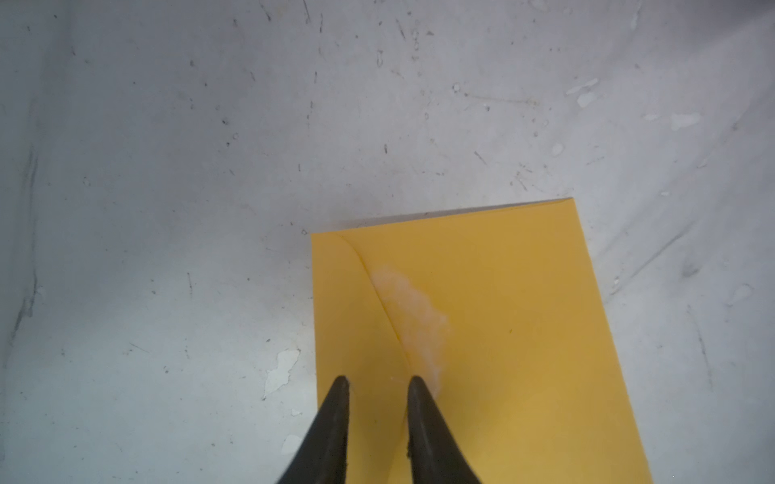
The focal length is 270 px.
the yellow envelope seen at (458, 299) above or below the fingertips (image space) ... above
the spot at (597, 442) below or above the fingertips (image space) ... below
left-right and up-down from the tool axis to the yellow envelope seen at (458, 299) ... 30 millimeters to the right, 21 millimeters up
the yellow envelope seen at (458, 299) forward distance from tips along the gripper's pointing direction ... 22 millimeters
